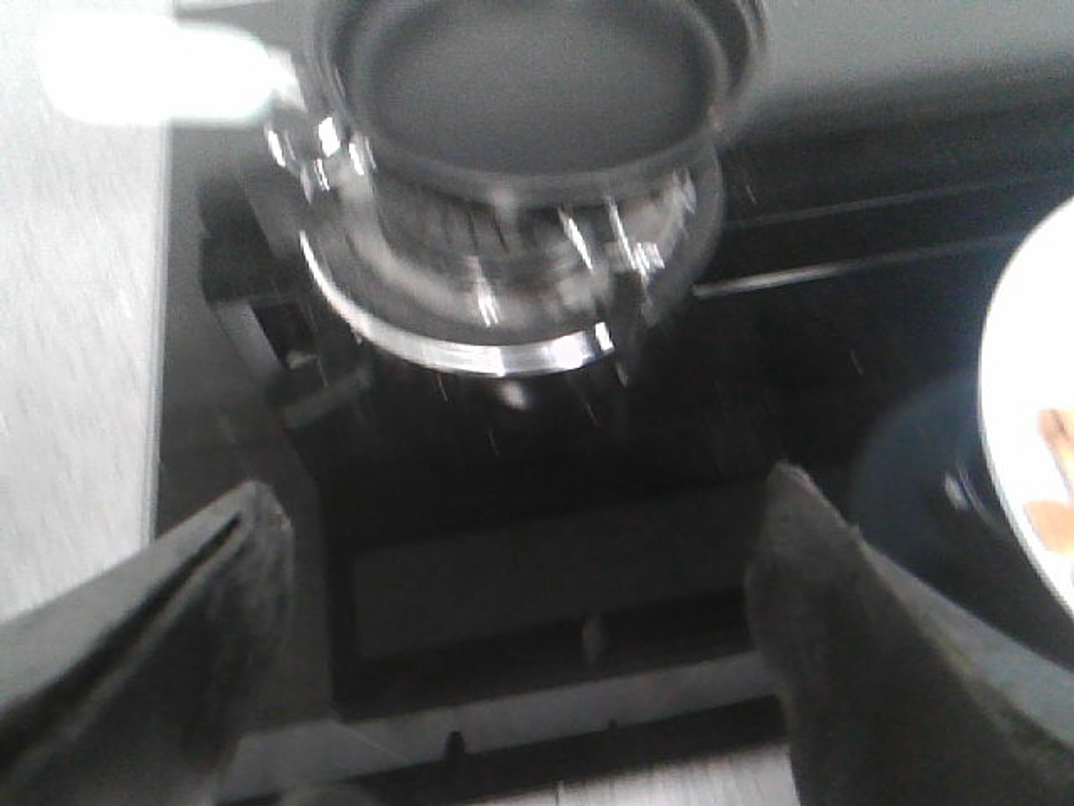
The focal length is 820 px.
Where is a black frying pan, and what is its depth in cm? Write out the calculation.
Pixel: (521, 101)
Edges: (328, 102), (734, 102)
Size in pixels = 734 - 328 = 406 px
True size: about 14.1 cm
Depth = focal length * true size / size in pixels = 820 * 14.1 / 406 = 28.5 cm
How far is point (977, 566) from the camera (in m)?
0.28
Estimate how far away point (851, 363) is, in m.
0.32
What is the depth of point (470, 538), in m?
0.29
